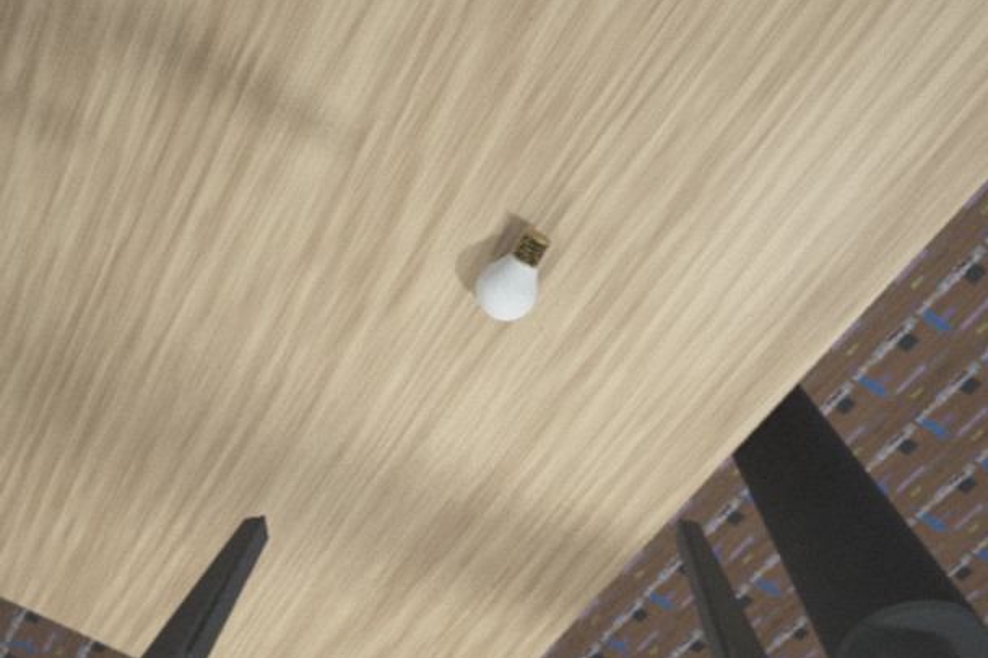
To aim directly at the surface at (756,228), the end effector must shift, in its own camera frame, up.
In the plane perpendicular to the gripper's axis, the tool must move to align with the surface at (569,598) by 4 cm right and 22 cm down.
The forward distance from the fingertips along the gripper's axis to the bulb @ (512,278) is 16 cm.
